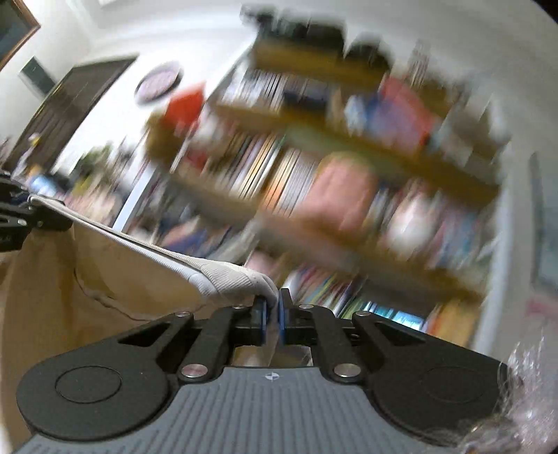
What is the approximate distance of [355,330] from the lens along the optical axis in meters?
0.08

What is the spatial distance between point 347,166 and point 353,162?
2.8 centimetres

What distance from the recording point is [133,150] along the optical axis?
0.82m

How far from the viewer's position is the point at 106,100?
126.4cm

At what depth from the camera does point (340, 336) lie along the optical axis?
72mm

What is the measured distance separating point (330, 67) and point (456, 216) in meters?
0.60

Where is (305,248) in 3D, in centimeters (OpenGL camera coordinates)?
(7.6, -3.4, -55.9)

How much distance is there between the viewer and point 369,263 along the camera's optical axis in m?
0.53

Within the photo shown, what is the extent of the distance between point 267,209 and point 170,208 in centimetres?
29.7

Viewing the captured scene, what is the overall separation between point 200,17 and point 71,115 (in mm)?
1176

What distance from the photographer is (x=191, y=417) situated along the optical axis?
0.04 meters

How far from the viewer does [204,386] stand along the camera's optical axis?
0.165ft

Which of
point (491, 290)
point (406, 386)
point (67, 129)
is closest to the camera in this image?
point (406, 386)

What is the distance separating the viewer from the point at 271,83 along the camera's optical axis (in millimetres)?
795

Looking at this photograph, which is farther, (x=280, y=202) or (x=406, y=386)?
(x=280, y=202)

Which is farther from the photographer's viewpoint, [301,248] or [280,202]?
[280,202]

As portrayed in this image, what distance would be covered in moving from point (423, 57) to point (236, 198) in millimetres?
898

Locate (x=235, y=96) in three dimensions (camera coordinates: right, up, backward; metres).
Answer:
(-0.113, 0.443, -0.765)

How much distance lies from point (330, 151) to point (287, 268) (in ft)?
1.10

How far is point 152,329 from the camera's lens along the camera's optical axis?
7.5 centimetres

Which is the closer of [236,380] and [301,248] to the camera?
[236,380]

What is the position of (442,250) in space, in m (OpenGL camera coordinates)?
(0.393, -0.041, -0.502)

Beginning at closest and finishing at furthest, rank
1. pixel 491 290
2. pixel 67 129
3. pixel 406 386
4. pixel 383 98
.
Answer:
1. pixel 406 386
2. pixel 491 290
3. pixel 383 98
4. pixel 67 129
